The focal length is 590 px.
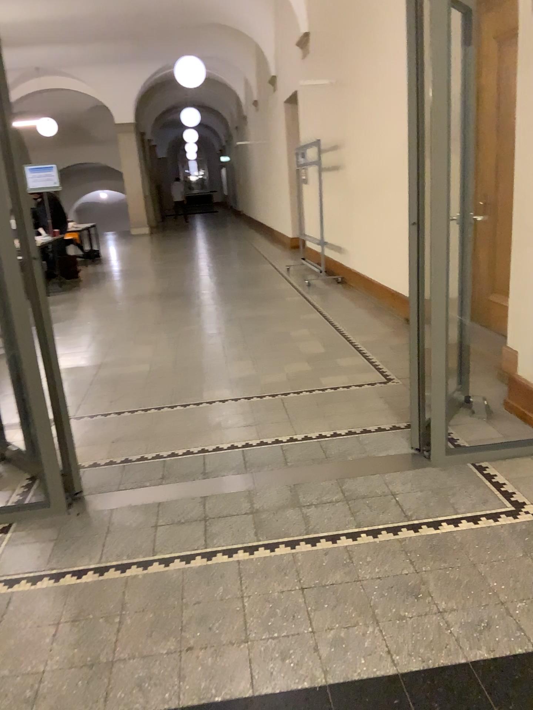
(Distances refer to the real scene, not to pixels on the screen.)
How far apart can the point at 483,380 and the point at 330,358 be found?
1170mm

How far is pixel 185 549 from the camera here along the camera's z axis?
2246 millimetres

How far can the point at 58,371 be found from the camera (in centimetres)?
257

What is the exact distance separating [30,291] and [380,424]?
6.20 feet

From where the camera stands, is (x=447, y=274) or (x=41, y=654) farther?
(x=447, y=274)

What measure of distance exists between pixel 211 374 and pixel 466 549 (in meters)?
2.48

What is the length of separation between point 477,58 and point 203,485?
364 centimetres

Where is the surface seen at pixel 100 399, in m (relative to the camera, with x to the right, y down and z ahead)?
(-1.11, 0.35, 3.96)

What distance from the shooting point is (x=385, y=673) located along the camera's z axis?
1626mm

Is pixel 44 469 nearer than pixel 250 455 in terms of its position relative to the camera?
Yes

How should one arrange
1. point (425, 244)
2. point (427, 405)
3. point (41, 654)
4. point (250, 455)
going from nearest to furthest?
1. point (41, 654)
2. point (425, 244)
3. point (427, 405)
4. point (250, 455)

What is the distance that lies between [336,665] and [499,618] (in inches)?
20.9

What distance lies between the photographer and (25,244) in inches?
94.8

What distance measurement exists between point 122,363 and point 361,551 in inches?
119

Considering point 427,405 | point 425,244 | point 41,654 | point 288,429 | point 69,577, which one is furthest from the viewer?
point 288,429

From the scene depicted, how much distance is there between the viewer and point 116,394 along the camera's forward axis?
4043mm

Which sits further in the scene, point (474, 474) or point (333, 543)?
point (474, 474)

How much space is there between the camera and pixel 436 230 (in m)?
2.45

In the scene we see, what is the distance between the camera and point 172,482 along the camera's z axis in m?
2.77

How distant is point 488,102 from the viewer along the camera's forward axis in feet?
14.5

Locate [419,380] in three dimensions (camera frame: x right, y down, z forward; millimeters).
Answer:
(693, 148, 2658)

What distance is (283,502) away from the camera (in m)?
2.54

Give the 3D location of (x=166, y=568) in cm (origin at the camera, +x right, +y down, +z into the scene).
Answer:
(-36, 80, 214)
